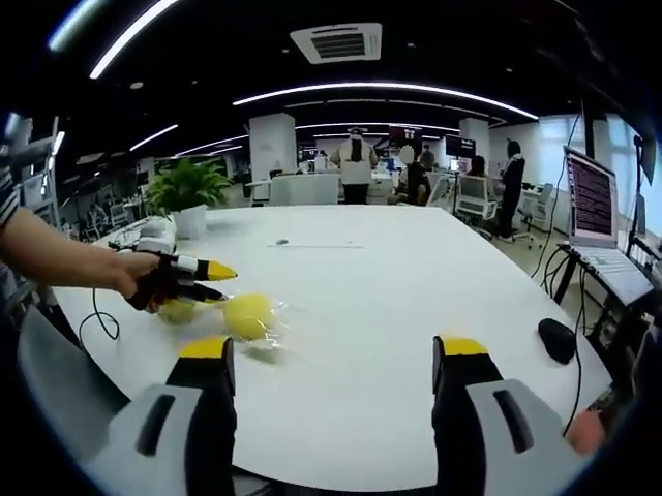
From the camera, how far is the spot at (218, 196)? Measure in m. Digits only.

0.804

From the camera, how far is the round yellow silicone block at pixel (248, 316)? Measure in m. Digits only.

0.285

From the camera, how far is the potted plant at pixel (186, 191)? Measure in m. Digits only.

0.683

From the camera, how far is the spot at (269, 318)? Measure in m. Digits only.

0.301

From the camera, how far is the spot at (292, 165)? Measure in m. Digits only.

5.081

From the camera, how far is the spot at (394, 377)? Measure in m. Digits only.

0.220

